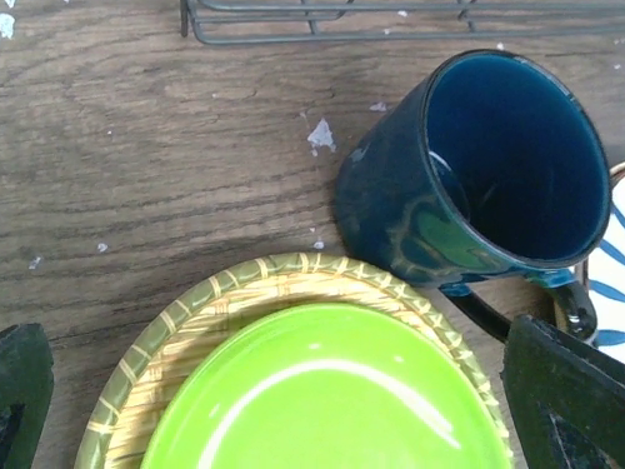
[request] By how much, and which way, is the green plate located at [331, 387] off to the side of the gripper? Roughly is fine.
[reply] right by 2 cm
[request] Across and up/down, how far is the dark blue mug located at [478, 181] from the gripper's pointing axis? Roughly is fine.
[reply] right by 11 cm / down by 4 cm
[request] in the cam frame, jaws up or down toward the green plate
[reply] down
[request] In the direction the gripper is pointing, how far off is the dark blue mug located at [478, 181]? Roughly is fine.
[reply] roughly 16 cm
